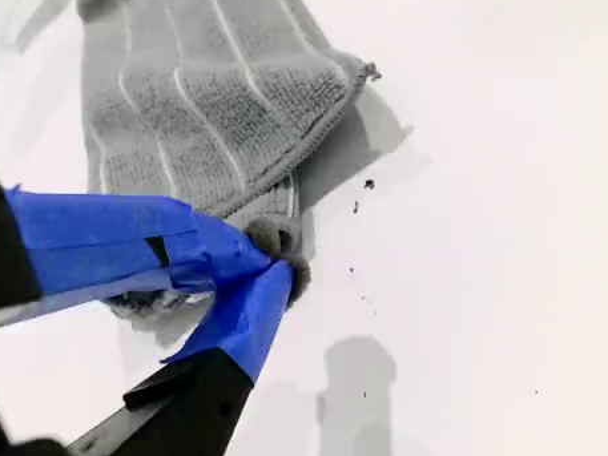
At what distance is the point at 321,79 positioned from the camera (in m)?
0.169

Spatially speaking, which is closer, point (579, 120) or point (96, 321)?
point (579, 120)

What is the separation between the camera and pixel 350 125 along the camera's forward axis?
0.195 metres

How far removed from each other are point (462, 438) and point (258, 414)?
65 mm

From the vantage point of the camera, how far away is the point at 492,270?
15.3 centimetres

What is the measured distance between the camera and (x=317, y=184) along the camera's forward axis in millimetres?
197

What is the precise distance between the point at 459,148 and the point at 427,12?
5.0 centimetres

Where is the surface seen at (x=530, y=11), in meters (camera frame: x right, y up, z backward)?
(0.064, 0.061, -0.166)

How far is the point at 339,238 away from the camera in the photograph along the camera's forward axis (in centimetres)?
18.6

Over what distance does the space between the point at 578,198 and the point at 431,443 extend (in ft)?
0.231

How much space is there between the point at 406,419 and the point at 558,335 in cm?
4.4

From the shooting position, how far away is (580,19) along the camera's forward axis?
0.155m

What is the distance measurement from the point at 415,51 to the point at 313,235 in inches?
2.64

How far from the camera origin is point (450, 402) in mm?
151

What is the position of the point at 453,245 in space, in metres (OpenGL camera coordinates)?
(0.040, -0.005, -0.162)

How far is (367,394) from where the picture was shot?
0.166 metres

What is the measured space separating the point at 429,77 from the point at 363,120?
25 mm

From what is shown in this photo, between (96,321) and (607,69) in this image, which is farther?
(96,321)

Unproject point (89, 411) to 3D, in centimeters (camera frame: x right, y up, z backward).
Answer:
(-7.6, -6.5, -22.1)

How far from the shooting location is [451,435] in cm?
14.9

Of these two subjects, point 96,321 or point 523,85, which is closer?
point 523,85
